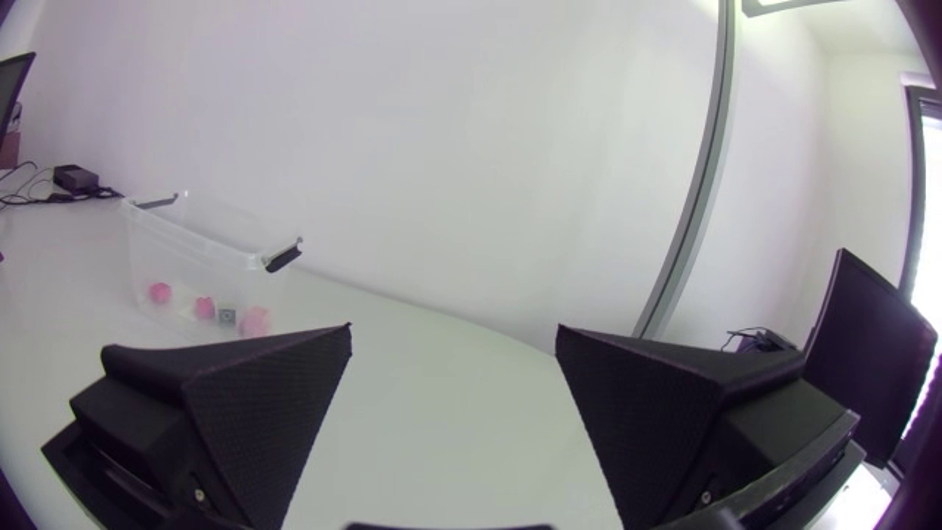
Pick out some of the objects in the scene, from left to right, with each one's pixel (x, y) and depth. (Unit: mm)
clear plastic bin: [205, 268]; 333 mm
pink ball: [205, 308]; 368 mm

